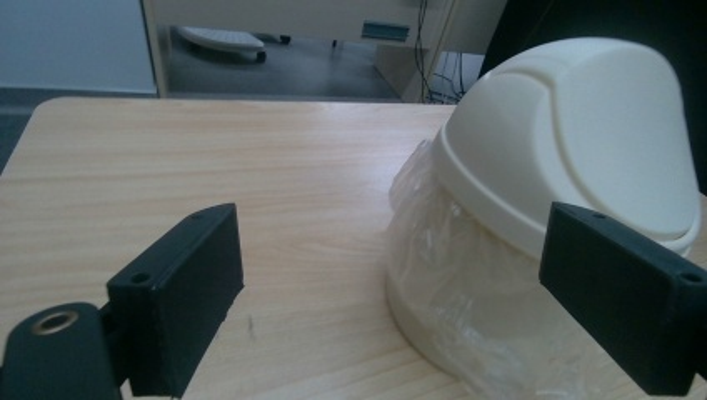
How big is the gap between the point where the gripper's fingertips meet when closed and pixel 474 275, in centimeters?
8.5

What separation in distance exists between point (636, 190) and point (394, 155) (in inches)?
11.09

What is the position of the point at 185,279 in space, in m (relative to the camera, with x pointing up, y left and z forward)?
(-0.015, 0.032, 0.069)

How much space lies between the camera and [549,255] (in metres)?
0.095

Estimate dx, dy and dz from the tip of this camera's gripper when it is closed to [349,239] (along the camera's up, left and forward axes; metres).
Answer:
(-0.026, 0.014, 0.197)

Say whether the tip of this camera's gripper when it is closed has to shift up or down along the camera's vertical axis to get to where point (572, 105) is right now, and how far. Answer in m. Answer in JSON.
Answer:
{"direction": "up", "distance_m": 0.047}

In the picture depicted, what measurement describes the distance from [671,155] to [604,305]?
0.459ft

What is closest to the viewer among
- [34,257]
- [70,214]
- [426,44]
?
[34,257]

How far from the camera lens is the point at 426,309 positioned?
0.201 meters

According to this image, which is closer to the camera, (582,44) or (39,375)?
(39,375)

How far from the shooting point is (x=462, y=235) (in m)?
0.174

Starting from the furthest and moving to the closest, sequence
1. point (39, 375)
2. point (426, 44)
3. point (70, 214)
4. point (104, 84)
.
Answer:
point (426, 44) > point (104, 84) > point (70, 214) > point (39, 375)

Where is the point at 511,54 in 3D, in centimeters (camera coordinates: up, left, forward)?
(58.4, -62.7, 143.7)

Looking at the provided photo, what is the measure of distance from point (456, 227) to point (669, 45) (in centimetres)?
137.8

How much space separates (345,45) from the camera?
2.331 metres

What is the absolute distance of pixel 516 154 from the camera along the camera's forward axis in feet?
0.494

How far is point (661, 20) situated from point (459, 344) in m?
1.418

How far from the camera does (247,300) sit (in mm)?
249

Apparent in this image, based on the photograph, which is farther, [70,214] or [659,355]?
[70,214]

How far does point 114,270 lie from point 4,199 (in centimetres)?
11.4

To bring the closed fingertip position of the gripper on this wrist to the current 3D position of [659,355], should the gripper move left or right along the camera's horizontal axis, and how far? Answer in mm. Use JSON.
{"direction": "right", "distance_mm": 46}

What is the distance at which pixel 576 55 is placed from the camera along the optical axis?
15.7 centimetres

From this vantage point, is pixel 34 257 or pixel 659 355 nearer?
pixel 659 355

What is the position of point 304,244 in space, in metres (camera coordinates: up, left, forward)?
(-0.036, 0.041, 0.296)

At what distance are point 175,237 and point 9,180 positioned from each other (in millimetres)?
315

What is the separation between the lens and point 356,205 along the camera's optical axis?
0.343 m

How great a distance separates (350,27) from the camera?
4.806 ft
